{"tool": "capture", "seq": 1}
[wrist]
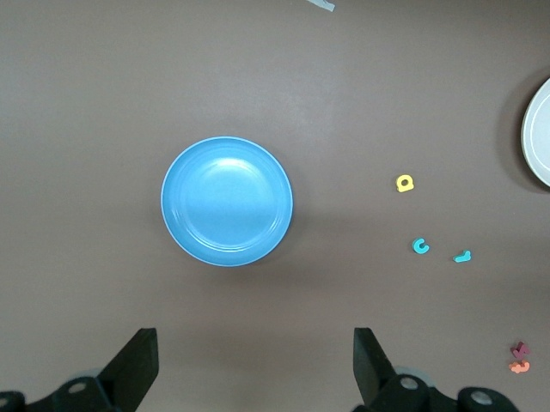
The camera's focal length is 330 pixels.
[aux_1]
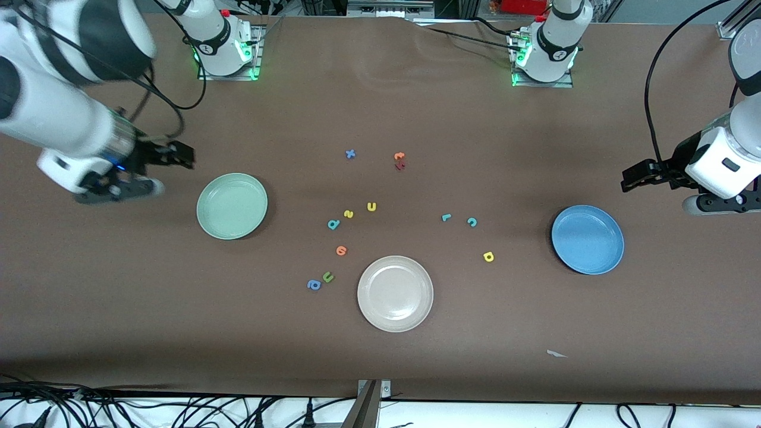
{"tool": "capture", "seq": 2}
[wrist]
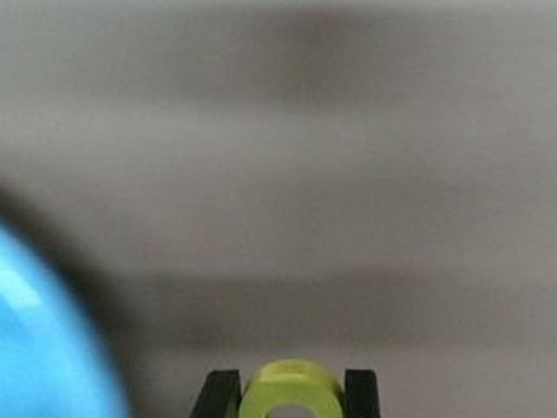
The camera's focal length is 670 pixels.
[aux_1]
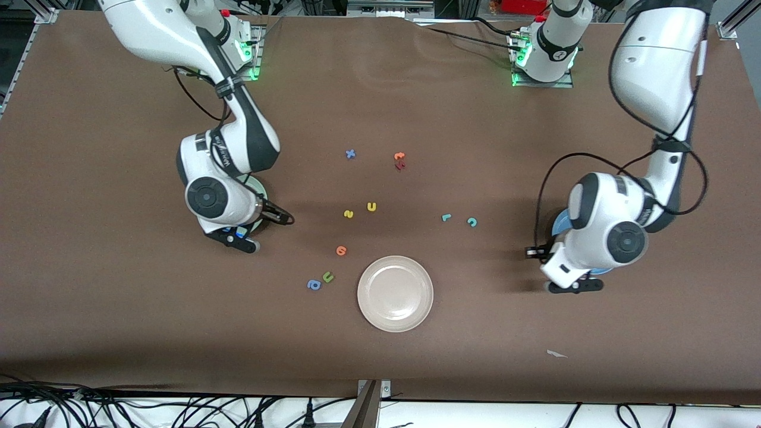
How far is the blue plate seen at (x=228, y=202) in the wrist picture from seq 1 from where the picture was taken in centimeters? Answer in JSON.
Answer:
{"estimate_cm": 51.8}
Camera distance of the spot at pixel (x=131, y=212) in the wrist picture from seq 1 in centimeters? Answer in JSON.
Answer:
{"estimate_cm": 52.6}
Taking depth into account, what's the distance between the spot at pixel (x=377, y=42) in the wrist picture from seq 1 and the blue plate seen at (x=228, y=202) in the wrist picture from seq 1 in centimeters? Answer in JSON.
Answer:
{"estimate_cm": 32.5}
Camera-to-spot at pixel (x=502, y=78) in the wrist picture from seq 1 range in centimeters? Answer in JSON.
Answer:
{"estimate_cm": 49.3}
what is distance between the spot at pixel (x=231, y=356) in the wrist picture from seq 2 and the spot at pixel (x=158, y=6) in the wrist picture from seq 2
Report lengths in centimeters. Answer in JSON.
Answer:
{"estimate_cm": 12.0}
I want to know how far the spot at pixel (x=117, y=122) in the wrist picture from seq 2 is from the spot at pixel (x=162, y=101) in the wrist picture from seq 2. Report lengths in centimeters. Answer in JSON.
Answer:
{"estimate_cm": 1.6}
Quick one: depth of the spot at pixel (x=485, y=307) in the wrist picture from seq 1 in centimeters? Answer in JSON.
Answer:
{"estimate_cm": 55.5}
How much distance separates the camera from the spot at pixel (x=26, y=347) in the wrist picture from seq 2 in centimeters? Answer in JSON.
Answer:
{"estimate_cm": 23.1}
